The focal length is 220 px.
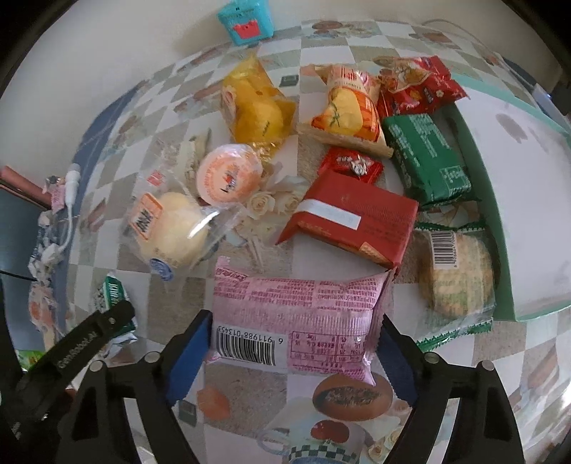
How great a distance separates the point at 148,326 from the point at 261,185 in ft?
0.518

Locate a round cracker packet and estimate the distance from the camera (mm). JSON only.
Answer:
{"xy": [456, 275], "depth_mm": 99}

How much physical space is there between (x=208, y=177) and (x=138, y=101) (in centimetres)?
38.0

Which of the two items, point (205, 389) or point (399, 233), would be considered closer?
point (399, 233)

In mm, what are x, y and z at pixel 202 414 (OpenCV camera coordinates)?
(-69, 131, 131)

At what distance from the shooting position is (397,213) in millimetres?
110

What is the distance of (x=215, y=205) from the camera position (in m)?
0.148

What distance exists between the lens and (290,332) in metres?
0.092

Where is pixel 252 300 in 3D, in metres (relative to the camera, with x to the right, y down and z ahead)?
(-0.017, 0.023, 0.100)

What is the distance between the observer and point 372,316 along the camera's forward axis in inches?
3.54

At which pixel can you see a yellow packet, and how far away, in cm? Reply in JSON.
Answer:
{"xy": [255, 104], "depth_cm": 13.2}

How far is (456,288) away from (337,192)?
0.294ft

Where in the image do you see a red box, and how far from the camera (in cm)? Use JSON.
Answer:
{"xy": [352, 217], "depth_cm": 11.5}

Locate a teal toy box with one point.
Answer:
[246, 21]

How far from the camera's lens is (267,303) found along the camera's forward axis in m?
0.099

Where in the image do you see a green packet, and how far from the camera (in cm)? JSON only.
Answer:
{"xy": [426, 160], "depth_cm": 11.2}

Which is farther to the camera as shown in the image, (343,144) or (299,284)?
(343,144)

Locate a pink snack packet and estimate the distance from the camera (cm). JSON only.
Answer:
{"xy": [296, 321], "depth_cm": 9.2}

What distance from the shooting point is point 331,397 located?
0.386ft

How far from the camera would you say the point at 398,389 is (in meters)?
0.068

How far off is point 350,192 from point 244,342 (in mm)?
97

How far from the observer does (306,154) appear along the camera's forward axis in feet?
0.525

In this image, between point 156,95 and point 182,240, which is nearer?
point 182,240
